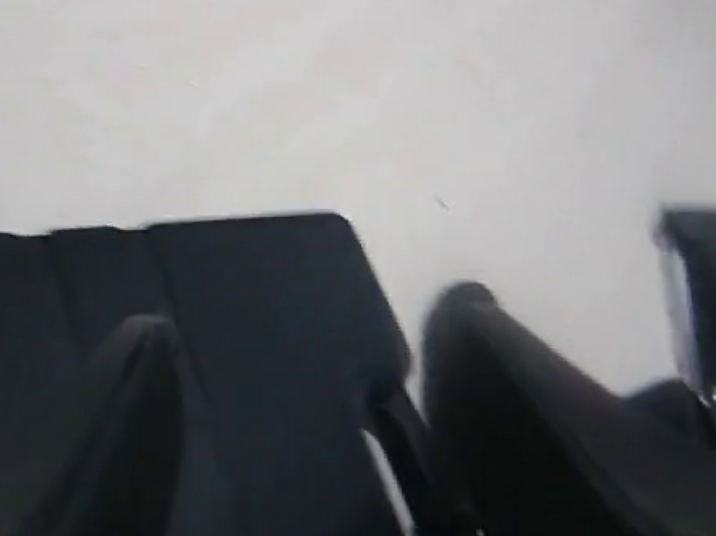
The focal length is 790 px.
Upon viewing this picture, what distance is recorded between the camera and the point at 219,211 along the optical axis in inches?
15.43

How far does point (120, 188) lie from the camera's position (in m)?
0.369

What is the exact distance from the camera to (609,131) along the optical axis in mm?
621

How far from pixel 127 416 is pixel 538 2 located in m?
0.656

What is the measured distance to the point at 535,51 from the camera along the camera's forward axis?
0.630 metres

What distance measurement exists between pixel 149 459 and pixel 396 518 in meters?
0.202

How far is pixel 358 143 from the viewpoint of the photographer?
1.542 feet

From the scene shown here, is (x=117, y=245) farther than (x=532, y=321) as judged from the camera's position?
No

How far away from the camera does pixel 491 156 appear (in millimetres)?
529

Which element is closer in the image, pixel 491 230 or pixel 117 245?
pixel 117 245

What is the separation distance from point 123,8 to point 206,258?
0.663ft

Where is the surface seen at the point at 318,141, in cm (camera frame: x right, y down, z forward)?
(-2.3, -7.3, 45.3)

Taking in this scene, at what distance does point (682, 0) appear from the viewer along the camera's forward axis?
837 mm

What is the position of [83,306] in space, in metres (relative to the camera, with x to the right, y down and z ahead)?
(-0.093, 0.013, 0.267)

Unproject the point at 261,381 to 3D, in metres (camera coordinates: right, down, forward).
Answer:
(-0.035, 0.040, 0.289)

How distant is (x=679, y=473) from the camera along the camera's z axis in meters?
0.074

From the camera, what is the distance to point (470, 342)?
0.111 metres

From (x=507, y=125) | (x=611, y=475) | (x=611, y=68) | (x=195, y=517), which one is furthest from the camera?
(x=611, y=68)

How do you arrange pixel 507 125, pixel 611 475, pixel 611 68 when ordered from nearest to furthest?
pixel 611 475 < pixel 507 125 < pixel 611 68

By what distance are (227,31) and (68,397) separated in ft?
1.330

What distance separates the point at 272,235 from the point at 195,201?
7.9 cm

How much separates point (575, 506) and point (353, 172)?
38.7cm

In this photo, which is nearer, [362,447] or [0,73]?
[362,447]
